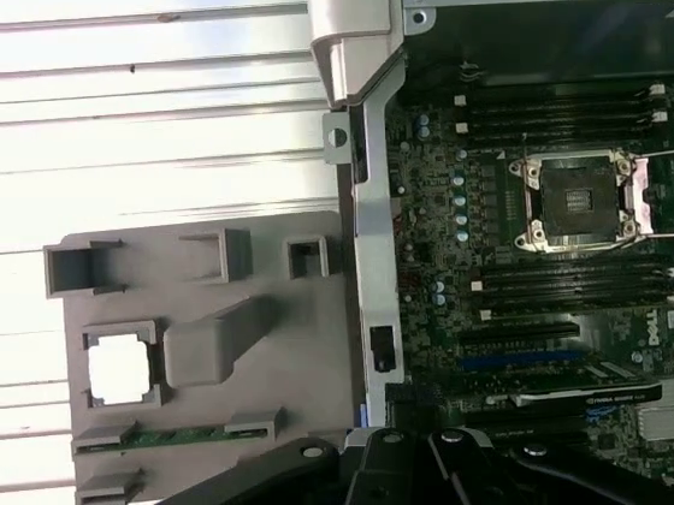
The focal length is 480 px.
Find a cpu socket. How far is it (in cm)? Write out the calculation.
Position in the image: (579, 207)
Endpoints: (525, 204), (631, 197)
Apparent span = sqrt((631 - 525)^2 + (204 - 197)^2) = 106 px
Real span: about 8.1 cm
Distance from the camera = focal length * real span / apparent span = 480 * 8.1 / 106 = 36.7 cm
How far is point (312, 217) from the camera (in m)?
0.369
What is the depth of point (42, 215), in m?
0.370
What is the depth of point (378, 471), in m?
0.096
